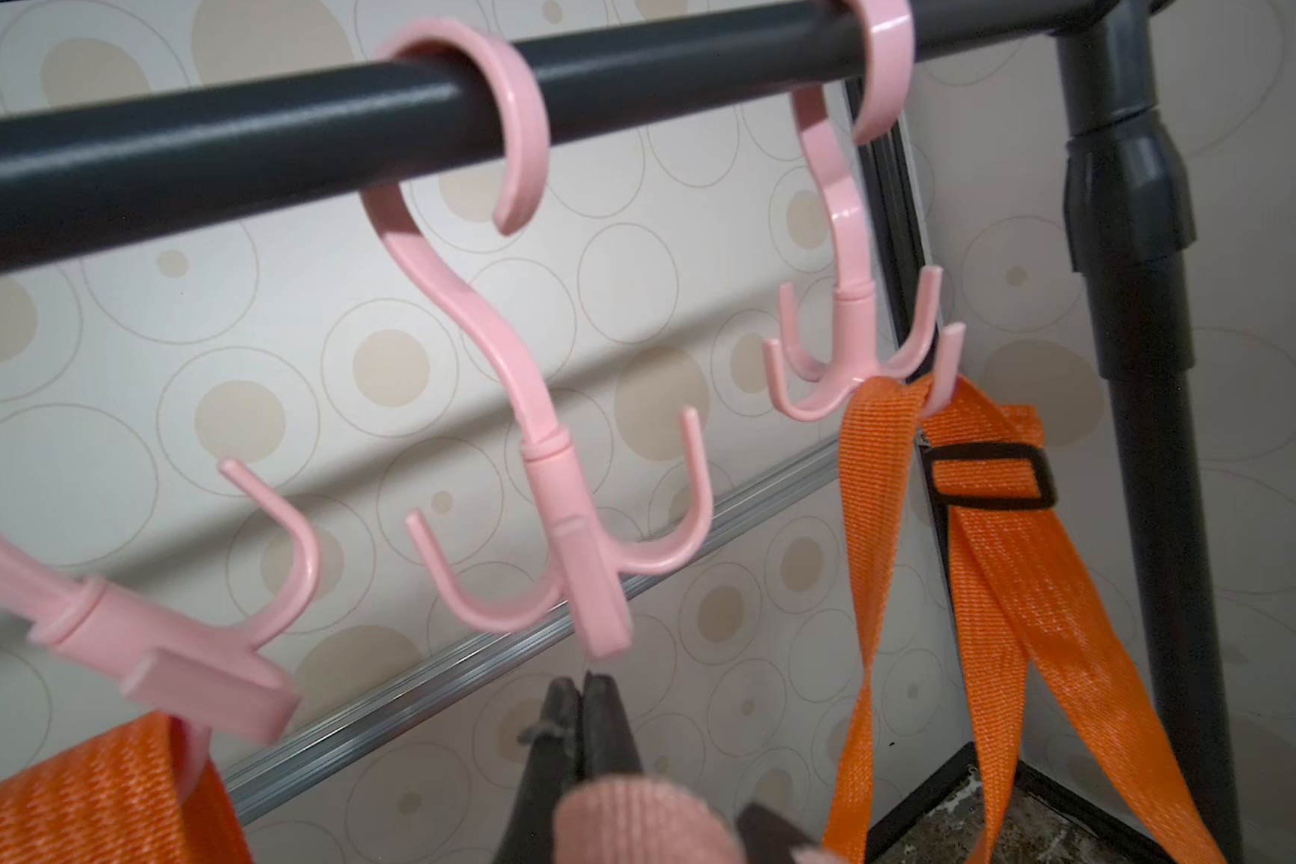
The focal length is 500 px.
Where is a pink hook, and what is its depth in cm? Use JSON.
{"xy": [519, 104], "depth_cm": 8.5}
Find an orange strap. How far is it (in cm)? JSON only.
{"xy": [1025, 595], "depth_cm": 16.7}
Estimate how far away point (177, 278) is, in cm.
35.2
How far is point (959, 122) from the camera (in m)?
0.48
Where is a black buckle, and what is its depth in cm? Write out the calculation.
Location: (985, 448)
Opposite edges: (990, 441), (990, 510)
Apparent size = 510 − 441 = 69 px
Physical size ≈ 2.1 cm
Depth = focal length × physical size ÷ apparent size = 500 × 2.1 ÷ 69 = 15.2 cm
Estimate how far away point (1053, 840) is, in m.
0.53
